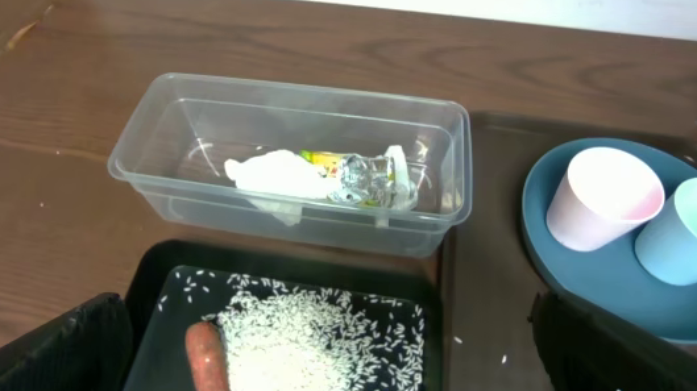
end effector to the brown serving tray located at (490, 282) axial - 24.2 cm
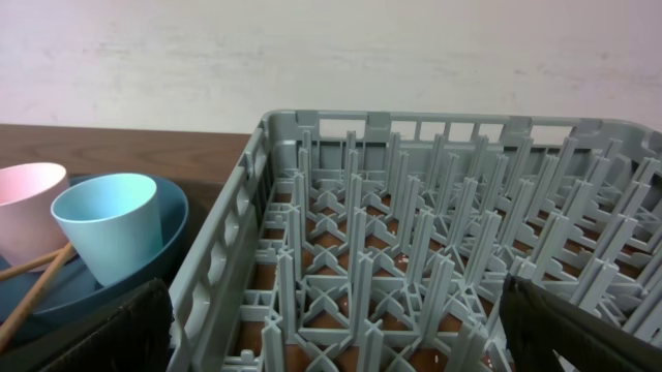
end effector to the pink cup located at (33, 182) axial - 20.8 cm
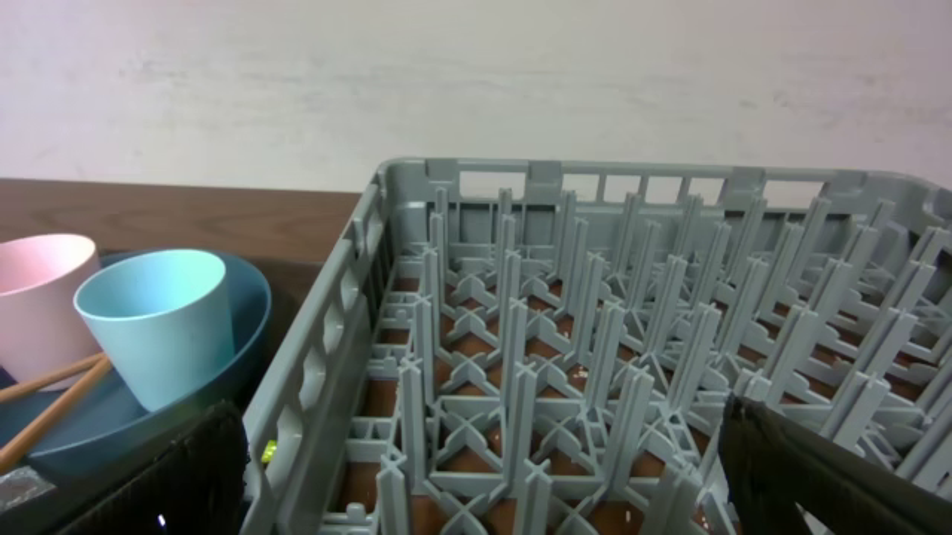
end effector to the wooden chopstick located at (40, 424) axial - 11.0 cm
